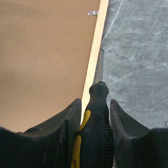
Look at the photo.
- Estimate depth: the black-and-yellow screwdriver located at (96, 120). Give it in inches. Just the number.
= 4.5
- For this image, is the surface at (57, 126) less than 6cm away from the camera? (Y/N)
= N
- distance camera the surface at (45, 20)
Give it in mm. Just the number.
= 295
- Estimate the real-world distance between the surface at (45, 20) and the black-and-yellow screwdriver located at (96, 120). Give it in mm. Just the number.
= 248
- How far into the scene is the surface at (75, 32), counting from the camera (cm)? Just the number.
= 29.4
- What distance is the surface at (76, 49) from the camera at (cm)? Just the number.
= 29.5
